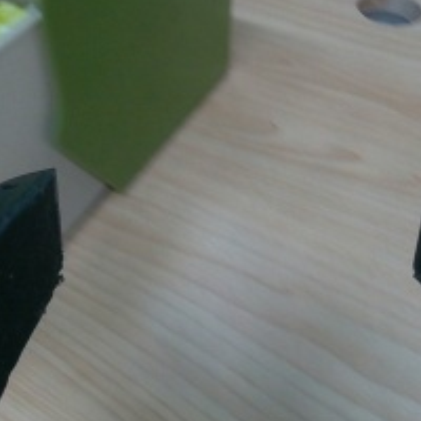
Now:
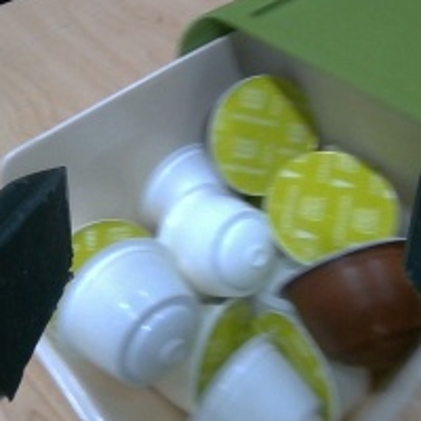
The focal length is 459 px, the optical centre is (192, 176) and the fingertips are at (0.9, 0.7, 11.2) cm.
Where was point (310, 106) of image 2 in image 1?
out of view
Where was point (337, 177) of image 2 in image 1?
[1, 24]
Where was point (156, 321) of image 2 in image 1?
out of view
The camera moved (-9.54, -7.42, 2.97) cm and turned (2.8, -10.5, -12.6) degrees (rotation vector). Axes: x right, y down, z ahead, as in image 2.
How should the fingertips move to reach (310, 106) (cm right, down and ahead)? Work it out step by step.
In image 1: out of view, so can't triangulate
Estimated depth ~ 20.9 cm
Right of the camera = (x - centre x) * depth / focal length = (310 - 192) * 20.9 / 459 = 5.4 cm
Down from the camera = (y - centre y) * depth / focal length = (106 - 176) * 20.9 / 459 = -3.2 cm
Offset = (right, down, depth) - fingertips = (5.4, -3.2, 20.9) - (0.9, 0.7, 11.2) = (4.5, -3.9, 9.7) cm
Would closing now pinch that exact spot? no
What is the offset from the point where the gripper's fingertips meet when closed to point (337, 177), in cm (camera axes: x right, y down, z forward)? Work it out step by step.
In image 1: (1, 24)
Lens distortion: small
Corrected for the turn = (1, 24) rotated by (-2.8, 10.5, 12.6) degrees = (127, 29)
Parallax in x = 127 - 337 = -210 px
Pixels from centre = 127 - 192 = -65 px
Depth = (focal length * move right - pixels from centre * move ahead) / parallax = (459 * (-9.54) - (-65) * 2.97) / (-210) = (-4378.86 - (-193.05)) / (-210) = -4185.81 / (-210) = 19.9 cm
Right of the camera = (x - centre x) * depth / focal length = (337 - 192) * 19.9 / 459 = 6.3 cm
Down from the camera = (y - centre y) * depth / focal length = (177 - 176) * 19.9 / 459 = 0.0 cm
Offset = (right, down, depth) - fingertips = (6.3, 0.0, 19.9) - (0.9, 0.7, 11.2) = (5.4, -0.7, 8.7) cm
Would closing now pinch that exact spot? no
